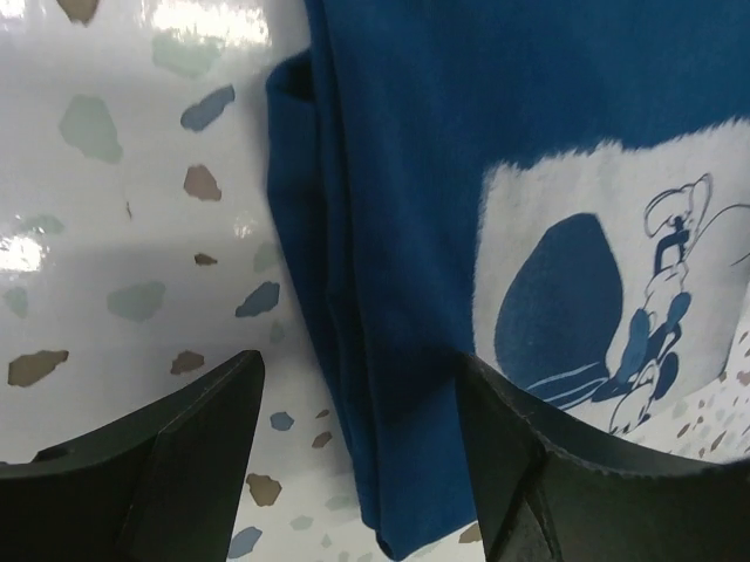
Estimate how much forward motion is left before the fingertips draw even with the navy cloth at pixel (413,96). Around 1.4 in
